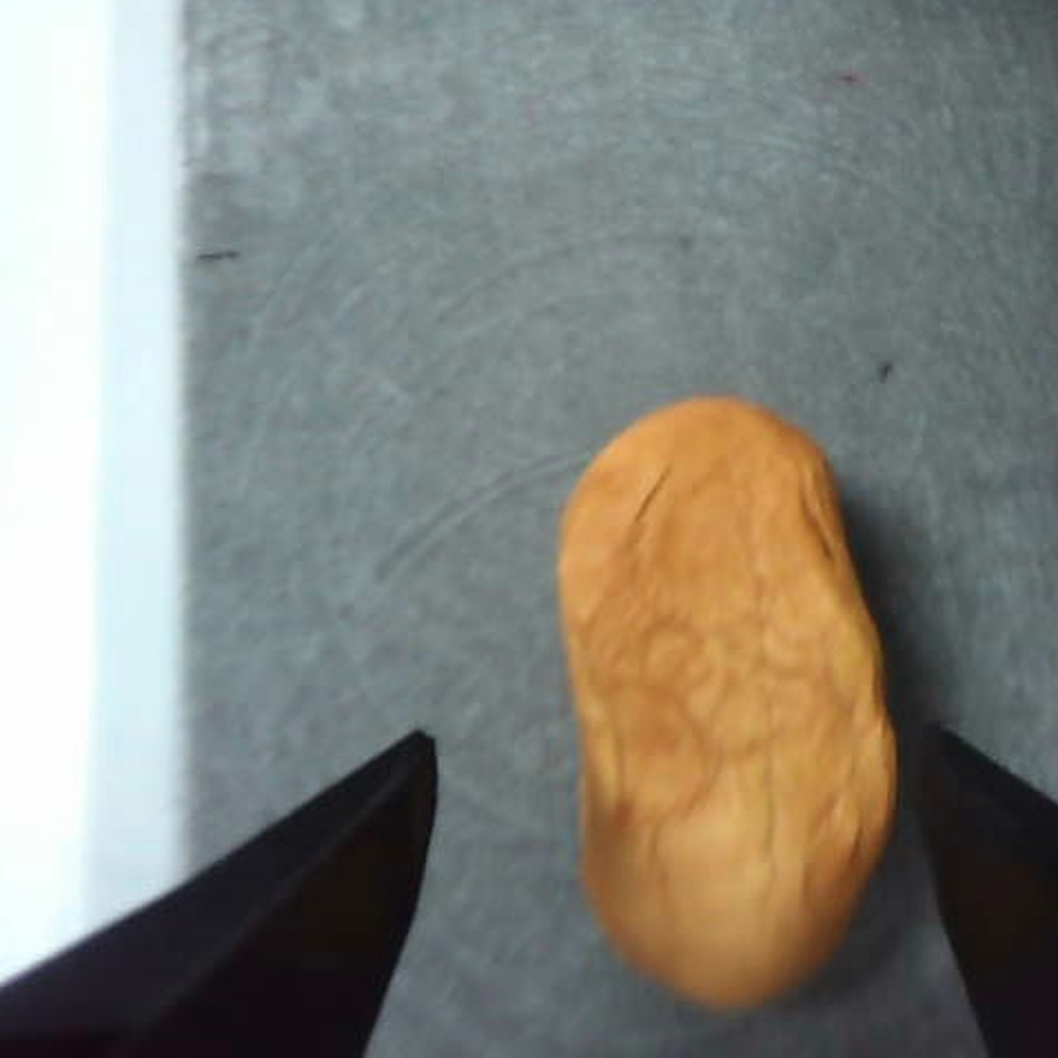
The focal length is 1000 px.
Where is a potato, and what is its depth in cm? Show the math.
Position in the image: (717, 626)
Opposite edges: (703, 399), (755, 1002)
Size in pixels = √((755 - 703)² + (1002 - 399)²) = 605 px
Real size ≈ 8.9 cm
Depth = focal length · real size / size in pixels = 1000 · 8.9 / 605 = 14.7 cm
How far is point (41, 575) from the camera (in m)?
0.199
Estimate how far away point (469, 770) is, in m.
0.185
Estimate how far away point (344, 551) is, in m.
0.197
